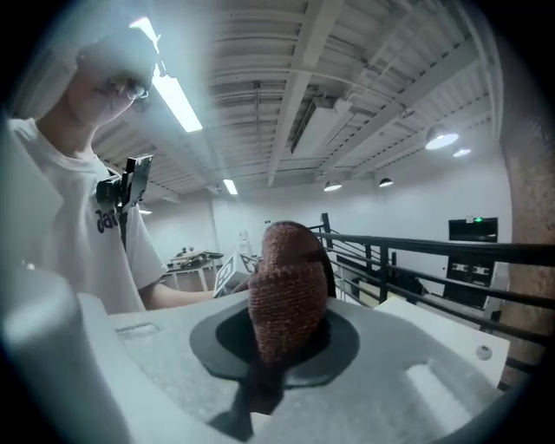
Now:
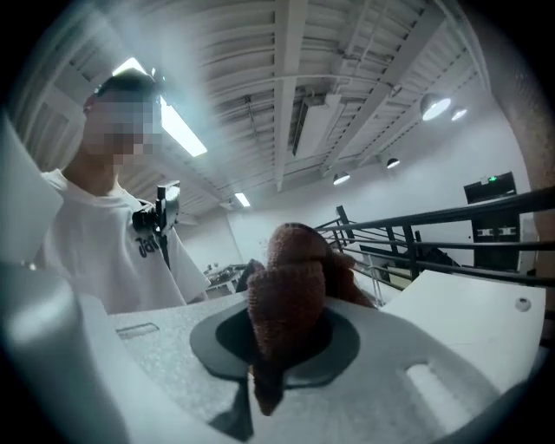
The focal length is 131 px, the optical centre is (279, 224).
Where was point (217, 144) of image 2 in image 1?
[215, 124]
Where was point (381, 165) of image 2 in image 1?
[373, 182]
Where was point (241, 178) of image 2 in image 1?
[233, 164]
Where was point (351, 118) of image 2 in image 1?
[356, 129]
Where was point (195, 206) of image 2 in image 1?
[181, 184]
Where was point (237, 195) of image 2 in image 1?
[225, 181]
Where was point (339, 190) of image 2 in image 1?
[328, 197]
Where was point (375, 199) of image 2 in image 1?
[360, 213]
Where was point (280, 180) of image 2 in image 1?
[272, 175]
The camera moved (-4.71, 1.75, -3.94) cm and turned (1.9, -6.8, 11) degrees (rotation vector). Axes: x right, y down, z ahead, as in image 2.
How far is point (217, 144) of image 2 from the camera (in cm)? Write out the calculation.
In image 1: (215, 124)
Lens distortion: too large to triangulate
Depth by eye ≈ 192.2 cm
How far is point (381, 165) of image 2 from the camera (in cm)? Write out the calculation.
In image 1: (373, 182)
Lens distortion: too large to triangulate
Depth by eye ≈ 486.4 cm
